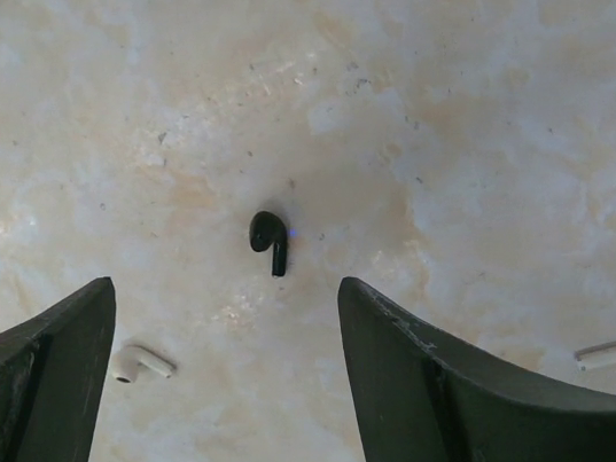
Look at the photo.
Pixel column 173, row 372 is how far from the camera, in centimetres?
Answer: Maybe 24.8 cm.
Let me know the depth of pixel column 306, row 237. In centimetres, please.
Answer: Maybe 22.2 cm.
Which is nearer to the camera, would you say: pixel column 281, row 79 or pixel column 169, row 408?
Answer: Pixel column 281, row 79 is nearer the lens.
Is pixel column 224, row 398 farther from the camera than pixel column 411, row 81? Yes or no?
Answer: Yes.
Compute the depth of pixel column 569, row 357 in camera coordinates. In centimetres, please.
Answer: 22.8 cm.
Estimate the true distance between pixel column 306, row 237 and pixel column 169, row 408. In centimetres, please.
Answer: My estimate is 12.0 cm.
